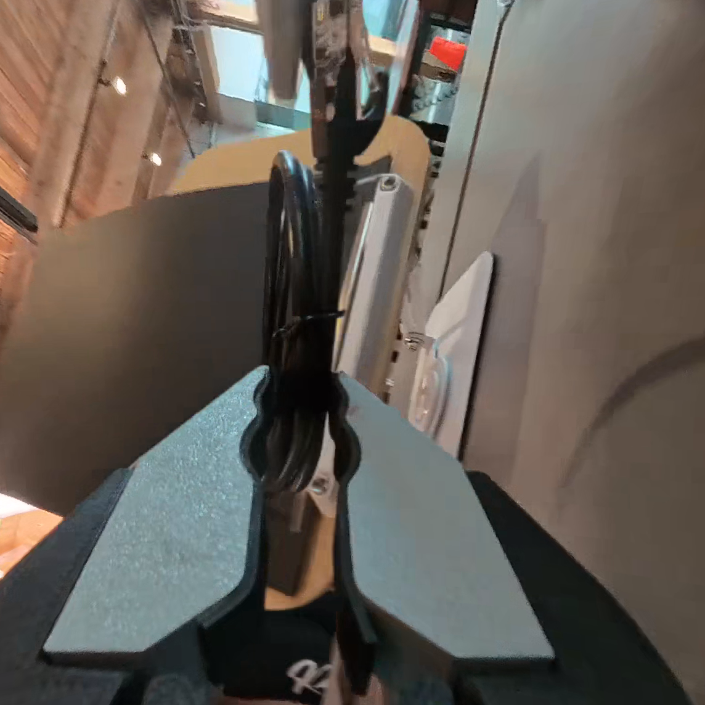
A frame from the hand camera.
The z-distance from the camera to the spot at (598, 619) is 7 cm.
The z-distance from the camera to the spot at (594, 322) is 23 cm.
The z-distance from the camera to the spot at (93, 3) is 439 cm.
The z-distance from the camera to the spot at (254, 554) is 7 cm.
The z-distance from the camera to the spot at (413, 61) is 271 cm.
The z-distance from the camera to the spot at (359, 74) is 13 cm.
